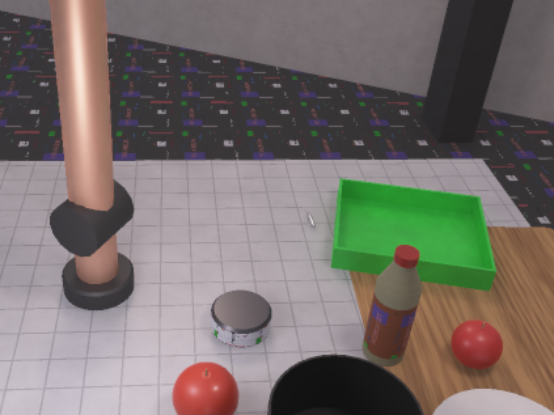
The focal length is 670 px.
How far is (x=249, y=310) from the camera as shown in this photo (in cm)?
93.2

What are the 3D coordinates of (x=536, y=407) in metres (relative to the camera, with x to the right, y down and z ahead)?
(0.323, 0.251, 0.867)

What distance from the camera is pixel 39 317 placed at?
933 mm

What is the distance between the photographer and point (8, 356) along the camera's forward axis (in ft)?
2.859

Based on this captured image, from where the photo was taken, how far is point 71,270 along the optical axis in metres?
0.967

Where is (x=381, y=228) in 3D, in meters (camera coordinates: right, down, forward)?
(0.179, 0.036, 1.168)

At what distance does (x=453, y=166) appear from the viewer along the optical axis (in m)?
1.361

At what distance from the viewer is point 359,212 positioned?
1201 millimetres

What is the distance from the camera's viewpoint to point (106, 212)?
34.89 inches

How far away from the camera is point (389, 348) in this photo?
2.949 ft

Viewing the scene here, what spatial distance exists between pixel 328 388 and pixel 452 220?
0.489m

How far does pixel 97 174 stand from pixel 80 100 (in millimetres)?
109

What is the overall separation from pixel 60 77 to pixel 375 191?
635mm

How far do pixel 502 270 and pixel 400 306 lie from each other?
0.328 meters

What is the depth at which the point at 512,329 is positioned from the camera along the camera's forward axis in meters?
1.000

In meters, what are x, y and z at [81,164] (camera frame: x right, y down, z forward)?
(-0.245, -0.054, 0.829)
